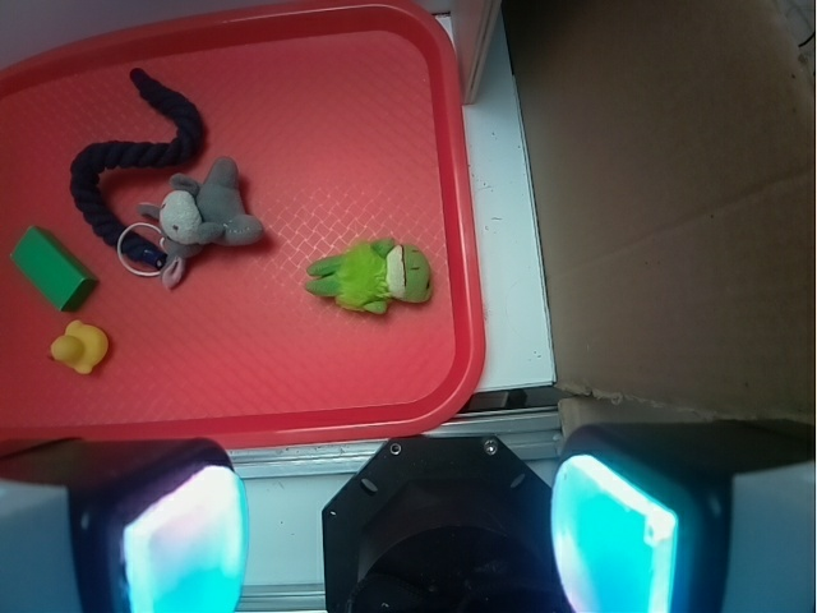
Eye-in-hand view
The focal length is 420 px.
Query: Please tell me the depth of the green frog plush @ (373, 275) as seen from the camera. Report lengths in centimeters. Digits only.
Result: 25.8
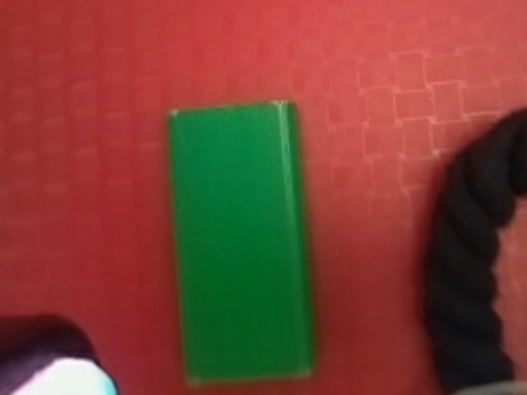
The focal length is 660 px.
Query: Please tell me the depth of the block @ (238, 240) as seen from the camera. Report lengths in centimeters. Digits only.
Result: 15.1
